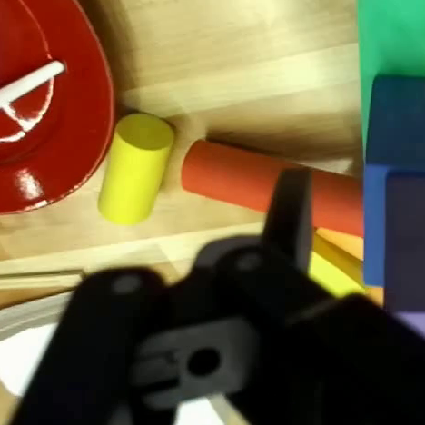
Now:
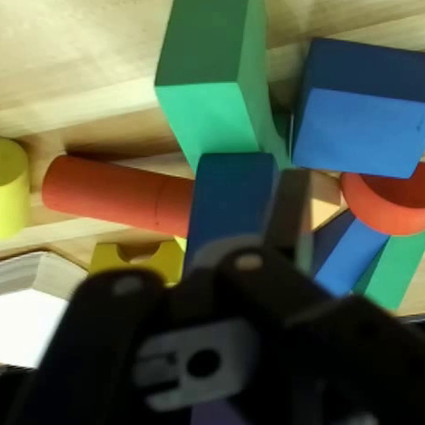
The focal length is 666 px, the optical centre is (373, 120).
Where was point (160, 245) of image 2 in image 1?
hidden
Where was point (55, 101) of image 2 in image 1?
[217, 74]
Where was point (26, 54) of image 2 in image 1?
[209, 17]
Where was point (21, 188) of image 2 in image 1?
[160, 165]
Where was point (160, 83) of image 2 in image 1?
out of view
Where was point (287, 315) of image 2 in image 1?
on the gripper
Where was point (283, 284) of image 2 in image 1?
on the gripper
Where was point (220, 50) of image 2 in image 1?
out of view
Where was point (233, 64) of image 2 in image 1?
out of view
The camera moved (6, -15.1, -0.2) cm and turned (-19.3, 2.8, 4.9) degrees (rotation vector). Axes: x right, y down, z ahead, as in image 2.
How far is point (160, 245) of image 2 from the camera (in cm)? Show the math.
Same point in image 1: hidden, so can't triangulate
Depth by eye: about 55.5 cm
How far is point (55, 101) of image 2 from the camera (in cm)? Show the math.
Same point in image 1: (217, 74)
Lens distortion: small
With the camera's turn undone = (217, 74) rotated by (19.3, -2.8, -4.9) degrees = (154, -151)
Shift in y = -151 - 101 = -252 px
Pixels from centre = -151 - 120 = -271 px
Depth = (focal length * move down - pixels from centre * move ahead) / shift = (666 * (-15.1) - (-271) * (-0.2)) / (-252) = (-10056.6 - 54.2) / (-252) = -10110.8 / (-252) = 40.1 cm
